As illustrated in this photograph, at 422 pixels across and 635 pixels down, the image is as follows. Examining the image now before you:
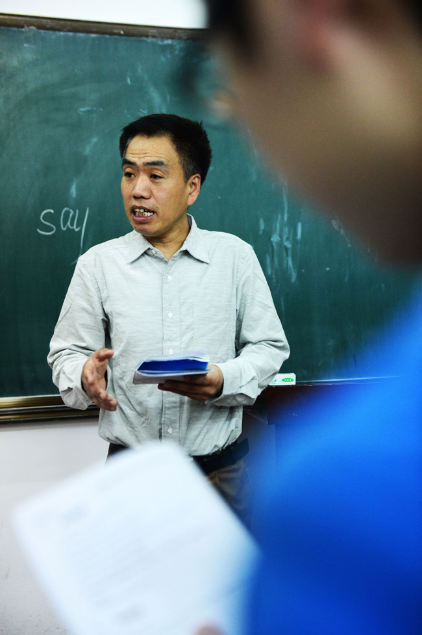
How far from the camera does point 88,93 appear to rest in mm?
1956

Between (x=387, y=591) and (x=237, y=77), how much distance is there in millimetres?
1924

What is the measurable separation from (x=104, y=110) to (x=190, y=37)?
43 centimetres

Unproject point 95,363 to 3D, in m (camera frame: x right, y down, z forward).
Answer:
(-0.25, 0.10, 1.13)

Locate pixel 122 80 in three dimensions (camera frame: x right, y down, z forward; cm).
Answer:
(-34, -90, 198)

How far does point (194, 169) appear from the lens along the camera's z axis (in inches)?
62.6

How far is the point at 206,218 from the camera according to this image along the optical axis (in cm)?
210

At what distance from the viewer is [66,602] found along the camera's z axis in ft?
1.55

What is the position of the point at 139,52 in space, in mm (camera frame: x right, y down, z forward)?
(-270, -1004, 1989)

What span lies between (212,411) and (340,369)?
96 centimetres

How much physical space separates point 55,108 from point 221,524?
5.87 ft

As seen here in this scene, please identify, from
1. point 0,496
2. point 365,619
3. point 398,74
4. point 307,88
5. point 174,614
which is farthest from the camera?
point 0,496

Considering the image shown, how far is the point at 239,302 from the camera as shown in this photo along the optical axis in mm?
1510

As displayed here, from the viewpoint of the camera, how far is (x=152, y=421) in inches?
54.3

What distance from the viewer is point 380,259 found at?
2.24 metres

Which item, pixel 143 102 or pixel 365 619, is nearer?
pixel 365 619

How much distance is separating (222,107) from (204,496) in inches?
70.6

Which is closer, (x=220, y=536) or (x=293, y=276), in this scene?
(x=220, y=536)

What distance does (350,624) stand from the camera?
63cm

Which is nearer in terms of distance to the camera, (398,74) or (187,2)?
(398,74)

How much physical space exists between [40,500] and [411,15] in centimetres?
105

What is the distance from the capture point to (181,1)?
1.98 metres

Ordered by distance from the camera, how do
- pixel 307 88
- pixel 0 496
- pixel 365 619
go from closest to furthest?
pixel 365 619 → pixel 307 88 → pixel 0 496
